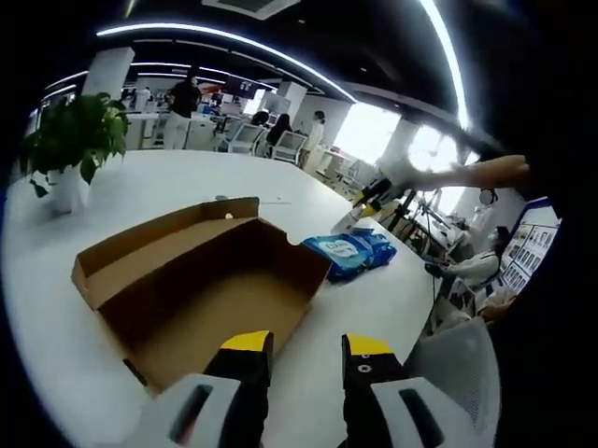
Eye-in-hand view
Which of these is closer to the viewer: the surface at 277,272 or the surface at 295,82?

the surface at 277,272

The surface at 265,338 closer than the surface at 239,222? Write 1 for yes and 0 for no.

1

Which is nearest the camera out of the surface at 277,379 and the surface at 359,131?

the surface at 277,379

